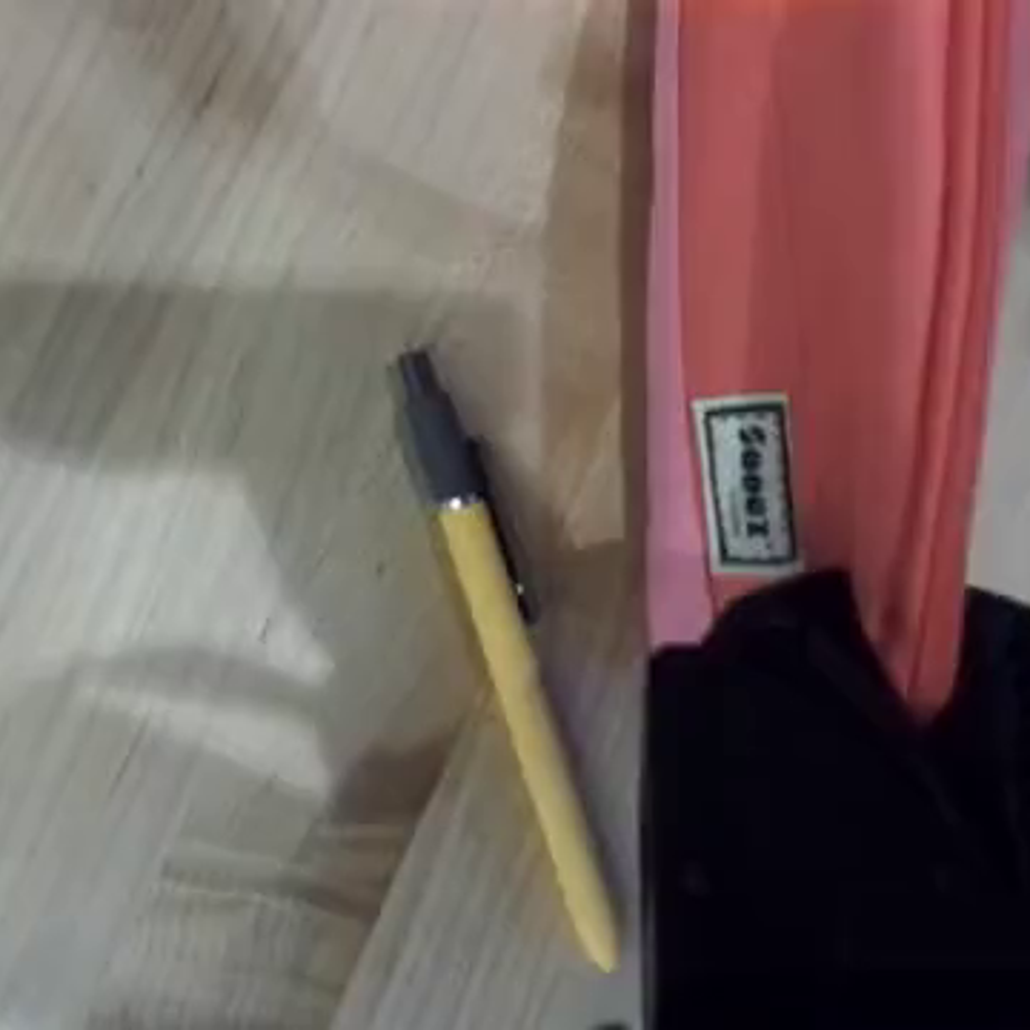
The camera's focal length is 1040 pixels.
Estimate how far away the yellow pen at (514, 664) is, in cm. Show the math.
Actual span ≈ 14.6 cm
Endpoints: (411, 354), (614, 962)
Span in the image = √((614 - 411)² + (962 - 354)²) = 641 px
Depth = focal length × actual span / span in the image = 1040 × 14.6 / 641 = 23.7 cm
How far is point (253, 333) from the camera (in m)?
0.213
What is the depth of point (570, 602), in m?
0.241
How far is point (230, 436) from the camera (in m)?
0.212
